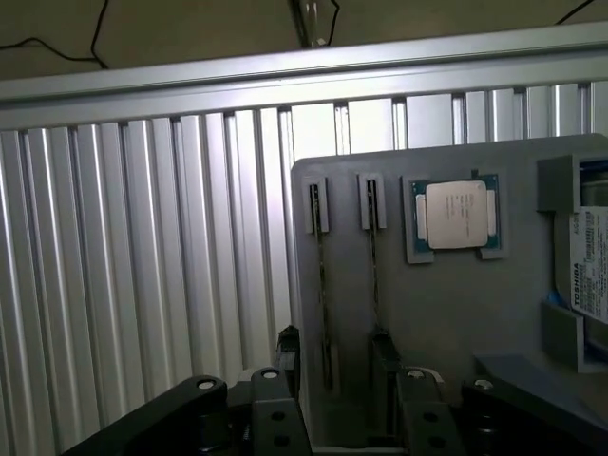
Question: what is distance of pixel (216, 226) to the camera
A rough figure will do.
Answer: Somewhere near 0.28 m.

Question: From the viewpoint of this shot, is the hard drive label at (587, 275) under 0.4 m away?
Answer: yes

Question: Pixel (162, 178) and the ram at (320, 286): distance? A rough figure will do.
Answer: Estimated: 0.14 m.

